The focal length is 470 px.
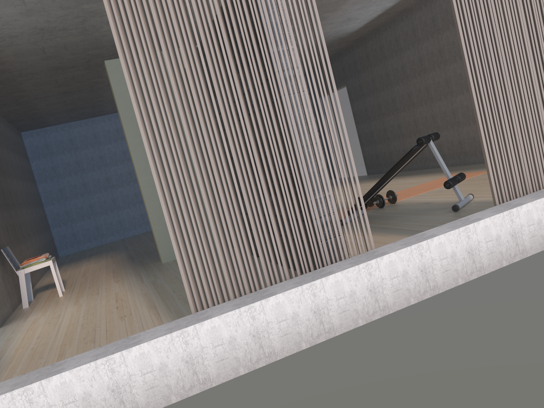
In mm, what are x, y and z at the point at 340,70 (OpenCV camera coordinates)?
(1513, -2962, 10444)

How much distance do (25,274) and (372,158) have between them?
7.13 m

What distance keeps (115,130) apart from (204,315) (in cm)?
918

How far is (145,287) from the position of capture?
4634 millimetres

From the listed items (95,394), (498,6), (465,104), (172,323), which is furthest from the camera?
(465,104)

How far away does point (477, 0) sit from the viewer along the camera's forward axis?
2963mm

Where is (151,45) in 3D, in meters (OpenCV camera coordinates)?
(-0.59, -0.78, 2.32)

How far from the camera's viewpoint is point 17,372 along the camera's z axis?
3020 mm

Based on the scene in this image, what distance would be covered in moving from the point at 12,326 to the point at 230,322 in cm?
317

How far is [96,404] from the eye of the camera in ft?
6.66

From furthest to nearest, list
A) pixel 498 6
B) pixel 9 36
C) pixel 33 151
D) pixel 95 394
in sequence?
pixel 33 151
pixel 9 36
pixel 498 6
pixel 95 394

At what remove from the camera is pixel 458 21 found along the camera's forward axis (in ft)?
9.57

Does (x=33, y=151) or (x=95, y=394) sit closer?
(x=95, y=394)

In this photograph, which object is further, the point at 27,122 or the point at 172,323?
the point at 27,122

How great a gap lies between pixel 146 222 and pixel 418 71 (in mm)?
6623

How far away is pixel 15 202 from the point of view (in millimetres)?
7123

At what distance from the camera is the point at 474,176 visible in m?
6.28

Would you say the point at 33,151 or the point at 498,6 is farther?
the point at 33,151

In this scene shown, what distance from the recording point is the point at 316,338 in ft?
7.79

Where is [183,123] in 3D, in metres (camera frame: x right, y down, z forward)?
(-0.44, -0.40, 2.36)

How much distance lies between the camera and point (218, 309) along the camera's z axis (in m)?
2.31

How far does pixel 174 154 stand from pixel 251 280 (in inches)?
30.0

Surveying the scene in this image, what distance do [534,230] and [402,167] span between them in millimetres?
2064
